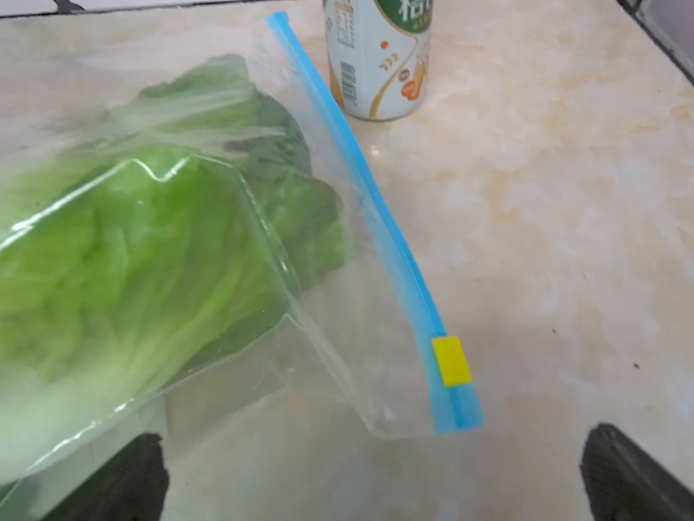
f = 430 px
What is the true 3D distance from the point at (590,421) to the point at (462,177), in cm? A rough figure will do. around 13 centimetres
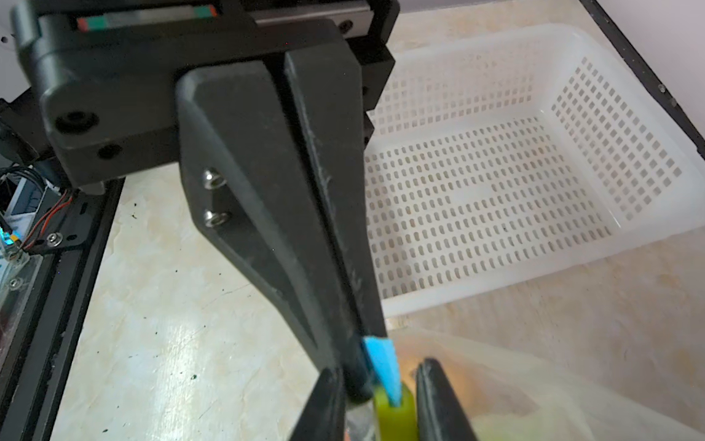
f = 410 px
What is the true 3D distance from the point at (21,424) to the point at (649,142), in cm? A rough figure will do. around 63 centimetres
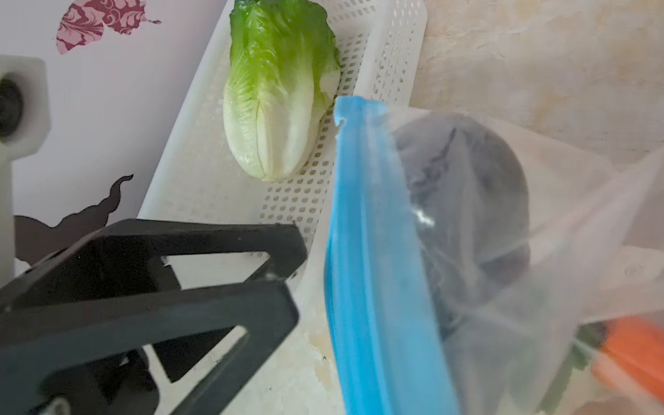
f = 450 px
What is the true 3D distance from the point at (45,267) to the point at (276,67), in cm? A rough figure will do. around 30 centimetres
